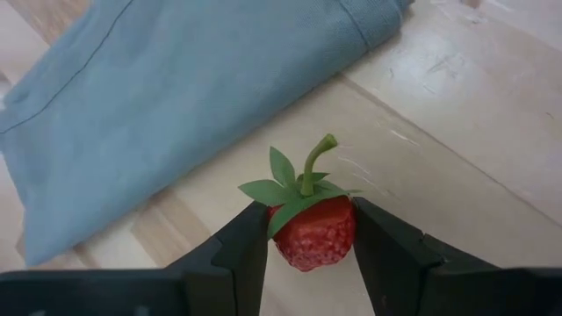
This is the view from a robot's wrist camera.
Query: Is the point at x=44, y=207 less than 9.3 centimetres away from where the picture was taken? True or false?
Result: False.
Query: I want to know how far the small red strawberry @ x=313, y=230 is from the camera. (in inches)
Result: 3 inches, roughly.
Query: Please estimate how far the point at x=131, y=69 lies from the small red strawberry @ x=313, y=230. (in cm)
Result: Around 13 centimetres.
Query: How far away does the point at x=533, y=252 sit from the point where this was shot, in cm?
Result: Looks like 9 centimetres.
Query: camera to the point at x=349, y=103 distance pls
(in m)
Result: The point at x=349, y=103 sits about 0.12 metres away.
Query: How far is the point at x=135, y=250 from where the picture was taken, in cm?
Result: Depth: 16 centimetres.
